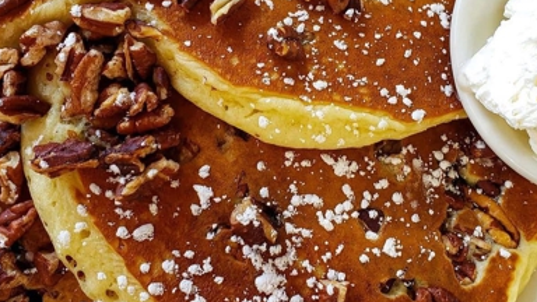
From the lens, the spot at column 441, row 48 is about 32 cm away.
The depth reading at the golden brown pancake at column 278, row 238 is 31 cm.
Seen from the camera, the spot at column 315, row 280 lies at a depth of 31 cm.
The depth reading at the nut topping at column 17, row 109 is 30 cm.
